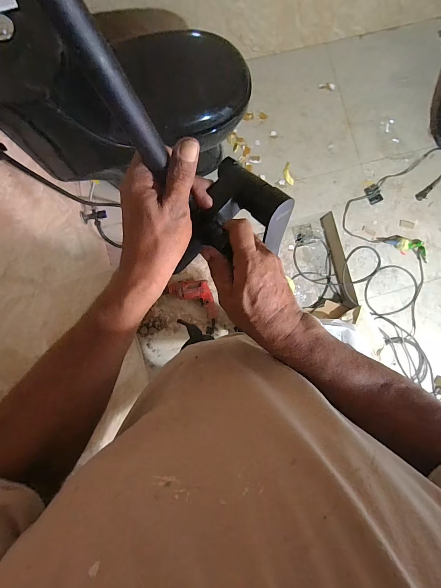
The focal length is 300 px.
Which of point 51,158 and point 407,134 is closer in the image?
point 51,158

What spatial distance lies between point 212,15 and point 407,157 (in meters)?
1.000

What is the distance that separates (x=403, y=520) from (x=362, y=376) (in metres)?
0.157

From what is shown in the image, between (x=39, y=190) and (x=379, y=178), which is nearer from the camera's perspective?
(x=39, y=190)

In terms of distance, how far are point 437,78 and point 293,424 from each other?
1.863 metres

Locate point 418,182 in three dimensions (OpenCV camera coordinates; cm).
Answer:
(90.8, -50.7, 132.8)

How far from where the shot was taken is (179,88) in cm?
94.8

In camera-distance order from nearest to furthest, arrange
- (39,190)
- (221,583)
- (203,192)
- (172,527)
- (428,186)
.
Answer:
1. (221,583)
2. (172,527)
3. (203,192)
4. (39,190)
5. (428,186)

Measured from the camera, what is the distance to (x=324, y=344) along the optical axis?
0.316m

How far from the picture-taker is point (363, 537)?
148 mm

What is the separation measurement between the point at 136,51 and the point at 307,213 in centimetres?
87.2

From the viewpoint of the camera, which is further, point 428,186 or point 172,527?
point 428,186

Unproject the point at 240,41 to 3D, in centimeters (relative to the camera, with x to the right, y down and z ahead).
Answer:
(9.2, -109.0, 130.1)

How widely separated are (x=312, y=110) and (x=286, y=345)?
1.438m

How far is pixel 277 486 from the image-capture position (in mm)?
187

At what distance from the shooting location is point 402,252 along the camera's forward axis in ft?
4.254

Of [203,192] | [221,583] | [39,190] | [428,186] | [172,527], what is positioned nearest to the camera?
[221,583]

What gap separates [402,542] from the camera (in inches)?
5.91

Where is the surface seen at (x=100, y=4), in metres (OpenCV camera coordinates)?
(-0.389, -0.945, 1.003)

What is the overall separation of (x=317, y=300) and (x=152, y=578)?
1363 millimetres

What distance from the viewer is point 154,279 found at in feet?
0.941

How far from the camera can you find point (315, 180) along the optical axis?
1351 millimetres

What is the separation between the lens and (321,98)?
137.9 centimetres
